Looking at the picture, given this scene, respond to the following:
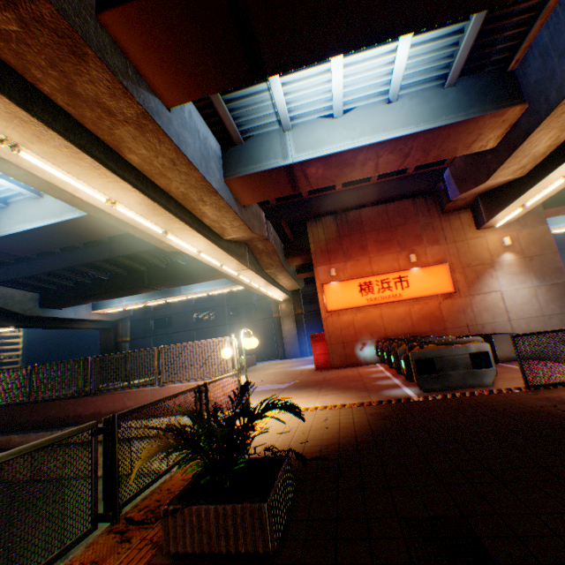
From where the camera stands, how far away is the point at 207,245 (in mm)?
12039

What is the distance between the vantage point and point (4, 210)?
39.4ft

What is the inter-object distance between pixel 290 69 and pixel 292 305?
81.6 ft

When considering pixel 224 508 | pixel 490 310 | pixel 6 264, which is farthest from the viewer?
pixel 6 264

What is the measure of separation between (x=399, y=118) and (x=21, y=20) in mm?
9218

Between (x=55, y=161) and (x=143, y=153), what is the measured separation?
1.83m

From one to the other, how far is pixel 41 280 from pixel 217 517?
27938 mm

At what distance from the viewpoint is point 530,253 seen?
14516 mm

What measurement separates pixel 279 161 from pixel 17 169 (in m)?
7.17

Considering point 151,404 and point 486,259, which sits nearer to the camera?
point 151,404

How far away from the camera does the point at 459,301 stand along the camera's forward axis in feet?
48.5

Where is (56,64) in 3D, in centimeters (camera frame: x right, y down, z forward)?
(-378, -366, 473)

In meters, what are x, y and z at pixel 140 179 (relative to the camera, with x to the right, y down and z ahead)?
(-3.84, -2.79, 7.66)

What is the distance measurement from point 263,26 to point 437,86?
21.8 ft

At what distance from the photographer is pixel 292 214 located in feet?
57.9

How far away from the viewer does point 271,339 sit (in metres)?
41.3

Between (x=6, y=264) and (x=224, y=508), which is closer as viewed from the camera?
(x=224, y=508)

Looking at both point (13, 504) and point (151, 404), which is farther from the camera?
point (13, 504)

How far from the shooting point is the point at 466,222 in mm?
15398

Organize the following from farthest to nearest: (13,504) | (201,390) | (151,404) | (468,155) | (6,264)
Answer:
(6,264), (468,155), (13,504), (201,390), (151,404)

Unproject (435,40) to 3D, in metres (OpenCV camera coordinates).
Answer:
(4.18, -6.61, 7.71)

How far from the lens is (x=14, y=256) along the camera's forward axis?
45.6ft

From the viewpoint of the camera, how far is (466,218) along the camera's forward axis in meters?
15.4
